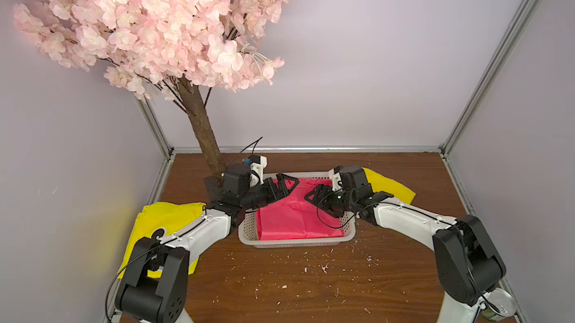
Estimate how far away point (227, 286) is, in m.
0.883
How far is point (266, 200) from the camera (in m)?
0.804
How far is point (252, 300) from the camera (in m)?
0.855
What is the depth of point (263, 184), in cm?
80.9
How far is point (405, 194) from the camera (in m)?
1.086
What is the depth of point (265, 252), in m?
0.940
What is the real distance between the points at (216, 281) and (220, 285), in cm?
1.9
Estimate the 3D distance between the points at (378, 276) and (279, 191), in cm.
41.2
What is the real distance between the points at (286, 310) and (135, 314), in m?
0.465
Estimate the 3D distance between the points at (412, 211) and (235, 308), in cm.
56.2
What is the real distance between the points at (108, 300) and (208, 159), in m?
0.577
